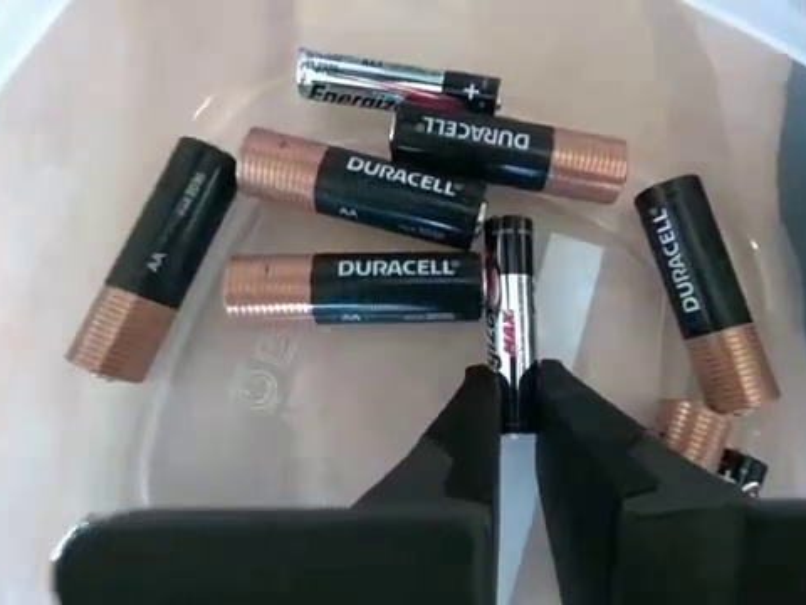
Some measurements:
Prompt: How much is the width of the slim battery at 309,175? (in millimeters) Use a full sentence.
Response: In reality, the slim battery at 309,175 is 13 mm wide.

Prompt: Figure out the length of the slim battery at 309,175. (in millimeters) Use a full sentence.
Response: The longest side of the slim battery at 309,175 is approximately 47 mm.

